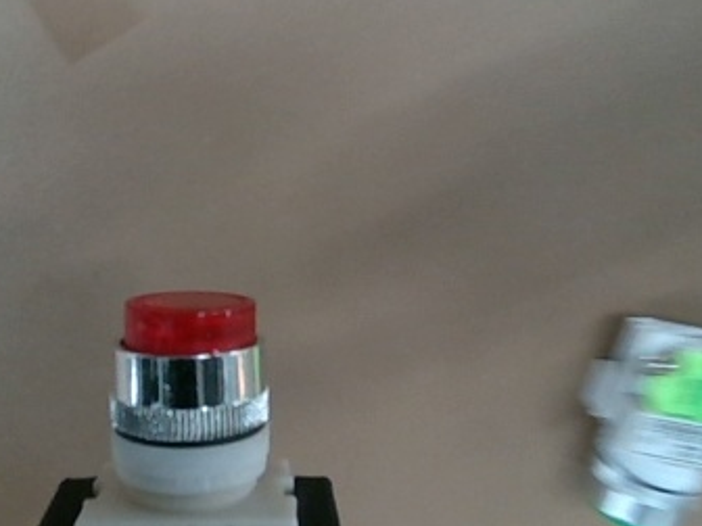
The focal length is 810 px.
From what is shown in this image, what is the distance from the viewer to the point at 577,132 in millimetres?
232

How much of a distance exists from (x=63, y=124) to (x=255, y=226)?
6.2cm

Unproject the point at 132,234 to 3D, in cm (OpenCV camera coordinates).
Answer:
(-6.4, -0.8, 23.2)

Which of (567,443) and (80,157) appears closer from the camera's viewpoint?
(80,157)

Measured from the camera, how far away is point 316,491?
0.155m

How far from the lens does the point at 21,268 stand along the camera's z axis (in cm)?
23.3

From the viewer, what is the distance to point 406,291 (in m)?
0.246

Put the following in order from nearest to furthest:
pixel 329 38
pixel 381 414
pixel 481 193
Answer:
pixel 329 38, pixel 481 193, pixel 381 414

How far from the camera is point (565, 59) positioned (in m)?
0.224

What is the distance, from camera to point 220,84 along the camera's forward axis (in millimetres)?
218

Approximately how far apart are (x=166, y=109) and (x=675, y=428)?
0.549ft

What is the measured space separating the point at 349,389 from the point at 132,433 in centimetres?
11.8

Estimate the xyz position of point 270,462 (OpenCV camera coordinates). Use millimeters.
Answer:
(-17, 41, 167)

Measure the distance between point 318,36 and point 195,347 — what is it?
10.5 centimetres

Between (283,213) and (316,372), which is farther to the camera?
(316,372)

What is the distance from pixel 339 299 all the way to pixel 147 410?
107 millimetres

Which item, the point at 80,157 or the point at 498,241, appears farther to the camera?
the point at 498,241

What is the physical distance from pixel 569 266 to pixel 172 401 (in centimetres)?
14.3

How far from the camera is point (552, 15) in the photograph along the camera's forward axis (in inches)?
8.63

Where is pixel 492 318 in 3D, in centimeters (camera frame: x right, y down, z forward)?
(4.2, 1.6, 25.2)

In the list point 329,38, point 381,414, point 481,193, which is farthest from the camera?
point 381,414

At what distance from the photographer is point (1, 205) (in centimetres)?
22.5

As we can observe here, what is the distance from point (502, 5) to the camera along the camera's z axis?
8.54 inches
